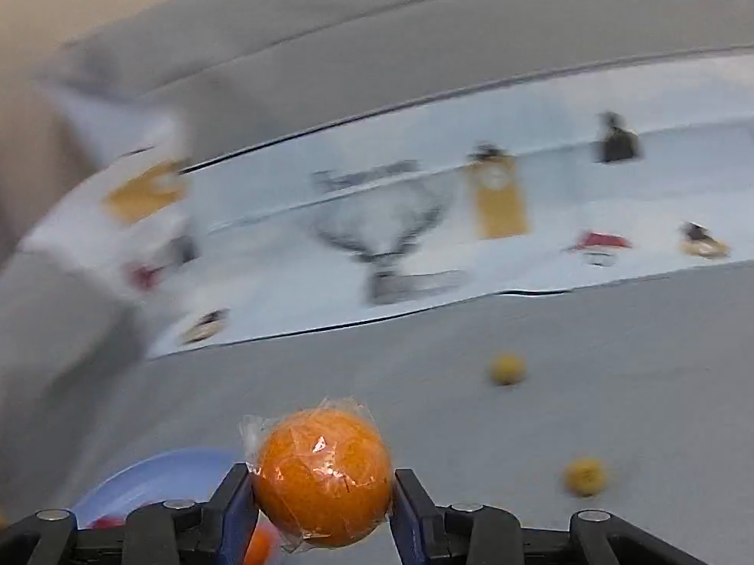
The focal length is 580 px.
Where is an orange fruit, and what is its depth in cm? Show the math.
Pixel: (323, 464)
Edge pixels: (323, 408), (323, 546)
Span in pixels = 546 - 408 = 138 px
Real span ≈ 3.3 cm
Depth = focal length × real span / span in pixels = 580 × 3.3 / 138 = 13.9 cm
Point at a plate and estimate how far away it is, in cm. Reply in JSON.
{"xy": [196, 471], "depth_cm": 46.7}
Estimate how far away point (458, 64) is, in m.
0.624
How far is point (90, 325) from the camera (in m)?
0.584
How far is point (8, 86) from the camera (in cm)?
92.0
